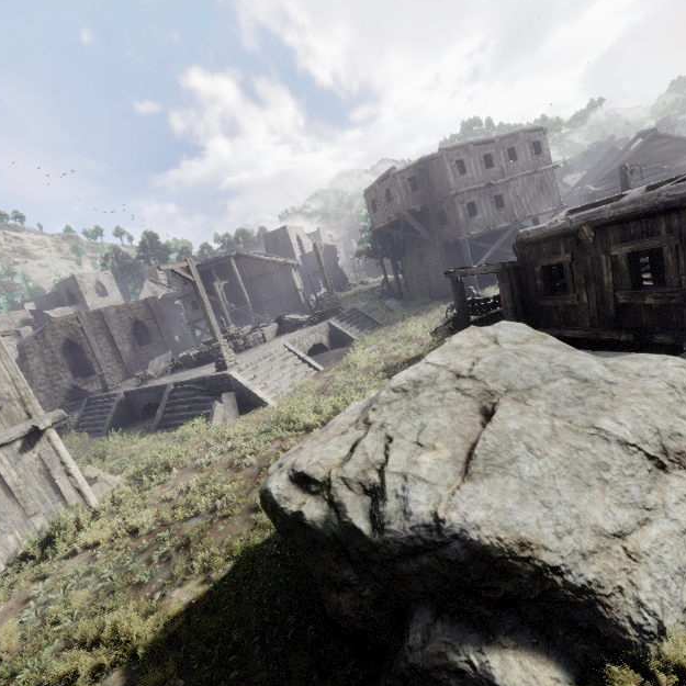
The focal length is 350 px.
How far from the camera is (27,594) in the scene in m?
6.42

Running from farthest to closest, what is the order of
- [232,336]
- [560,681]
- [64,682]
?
[232,336]
[64,682]
[560,681]

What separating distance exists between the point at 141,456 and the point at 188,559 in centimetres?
759

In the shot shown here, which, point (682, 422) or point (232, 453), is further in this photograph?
point (232, 453)

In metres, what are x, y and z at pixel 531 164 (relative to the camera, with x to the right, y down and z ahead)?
(13.25, -12.56, 24.81)

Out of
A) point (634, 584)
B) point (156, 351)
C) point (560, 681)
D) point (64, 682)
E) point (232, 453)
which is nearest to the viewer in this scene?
point (560, 681)

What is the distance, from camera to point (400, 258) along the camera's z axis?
31942 mm

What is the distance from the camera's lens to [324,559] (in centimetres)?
384

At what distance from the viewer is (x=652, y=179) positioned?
27678 millimetres

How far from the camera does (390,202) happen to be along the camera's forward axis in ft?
81.5

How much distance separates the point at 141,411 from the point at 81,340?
21.3 metres

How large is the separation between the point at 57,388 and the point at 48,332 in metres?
5.00

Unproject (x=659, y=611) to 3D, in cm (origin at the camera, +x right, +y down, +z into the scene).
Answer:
(278, 237, 309)

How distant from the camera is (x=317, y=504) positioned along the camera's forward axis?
388 centimetres

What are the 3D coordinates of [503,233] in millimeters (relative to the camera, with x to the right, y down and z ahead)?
(12210, -8361, 26905)

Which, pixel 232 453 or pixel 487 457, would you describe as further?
pixel 232 453

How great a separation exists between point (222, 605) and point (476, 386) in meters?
4.80

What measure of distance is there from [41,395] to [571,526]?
38.3 metres

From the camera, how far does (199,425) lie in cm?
1289

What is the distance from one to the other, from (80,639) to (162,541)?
197cm

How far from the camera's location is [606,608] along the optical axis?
10.1ft

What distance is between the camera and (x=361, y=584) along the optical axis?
367 cm

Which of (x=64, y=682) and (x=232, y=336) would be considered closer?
(x=64, y=682)
